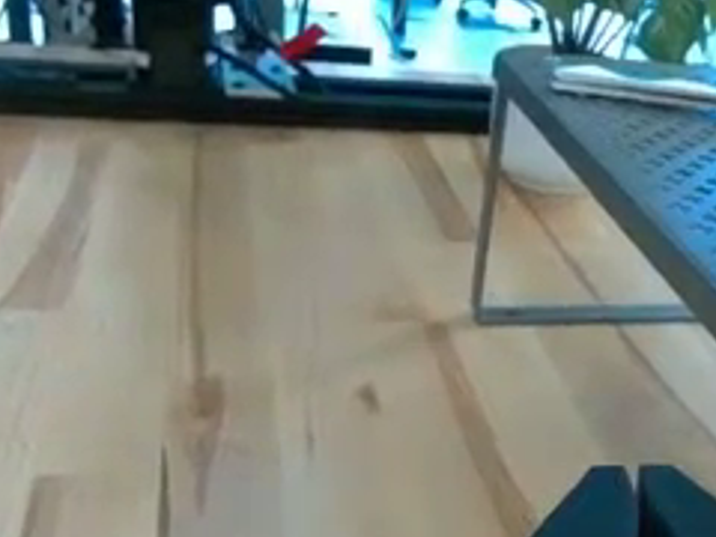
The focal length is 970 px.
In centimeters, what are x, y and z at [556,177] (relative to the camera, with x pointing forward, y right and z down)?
(66.2, 13.6, -6.3)

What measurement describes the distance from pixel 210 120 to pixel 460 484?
1.455 ft

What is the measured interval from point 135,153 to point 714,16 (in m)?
0.38

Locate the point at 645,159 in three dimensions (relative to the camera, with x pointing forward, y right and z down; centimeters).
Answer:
(32.7, 9.9, -3.8)

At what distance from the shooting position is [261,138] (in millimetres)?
732

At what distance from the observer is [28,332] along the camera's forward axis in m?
0.47

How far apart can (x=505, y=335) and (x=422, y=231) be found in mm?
130

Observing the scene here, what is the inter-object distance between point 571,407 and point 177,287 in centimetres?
20.8

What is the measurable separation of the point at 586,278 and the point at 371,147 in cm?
23.6

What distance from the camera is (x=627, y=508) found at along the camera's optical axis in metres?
0.09

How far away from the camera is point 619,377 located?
45.5 cm

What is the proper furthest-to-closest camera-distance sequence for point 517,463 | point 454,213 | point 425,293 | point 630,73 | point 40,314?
point 454,213, point 425,293, point 40,314, point 630,73, point 517,463

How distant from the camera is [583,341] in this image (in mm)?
485

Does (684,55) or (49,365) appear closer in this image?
(49,365)

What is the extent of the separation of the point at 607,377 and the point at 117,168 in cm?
35.1

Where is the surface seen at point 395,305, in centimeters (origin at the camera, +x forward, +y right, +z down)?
(50.9, 2.1, 1.9)

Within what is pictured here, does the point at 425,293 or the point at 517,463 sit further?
the point at 425,293

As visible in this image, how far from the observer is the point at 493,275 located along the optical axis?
0.55m

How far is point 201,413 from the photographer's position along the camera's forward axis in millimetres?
416

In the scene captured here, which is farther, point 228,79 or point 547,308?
point 228,79

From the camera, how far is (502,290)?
0.53 metres

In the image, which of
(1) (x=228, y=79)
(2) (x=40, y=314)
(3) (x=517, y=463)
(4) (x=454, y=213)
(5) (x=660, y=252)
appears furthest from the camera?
(1) (x=228, y=79)

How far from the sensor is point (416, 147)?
738mm
